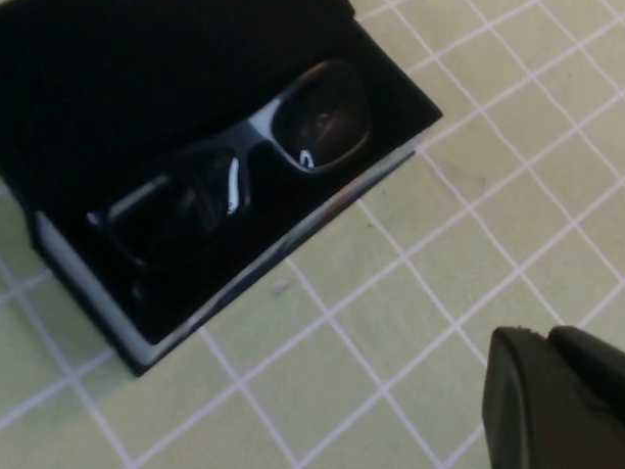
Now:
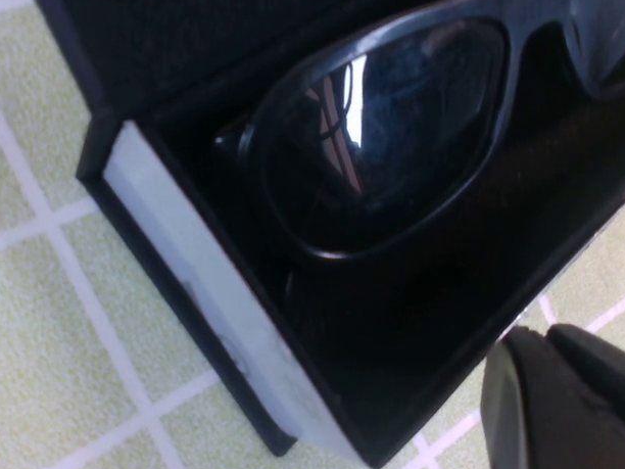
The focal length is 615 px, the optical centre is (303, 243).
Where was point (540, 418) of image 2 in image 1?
on the gripper
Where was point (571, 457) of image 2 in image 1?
on the gripper
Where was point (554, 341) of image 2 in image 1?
on the gripper
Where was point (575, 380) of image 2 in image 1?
on the gripper
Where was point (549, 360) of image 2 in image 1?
on the gripper
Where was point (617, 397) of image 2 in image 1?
on the gripper
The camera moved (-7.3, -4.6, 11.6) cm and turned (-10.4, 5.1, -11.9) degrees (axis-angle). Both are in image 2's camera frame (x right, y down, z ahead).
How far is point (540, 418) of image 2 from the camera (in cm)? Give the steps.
Match in image 1: it moves with the camera, so can't triangulate
Depth by eye ≈ 8.0 cm
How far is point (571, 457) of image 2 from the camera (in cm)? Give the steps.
Match in image 1: it moves with the camera, so can't triangulate
Depth by eye ≈ 7.1 cm
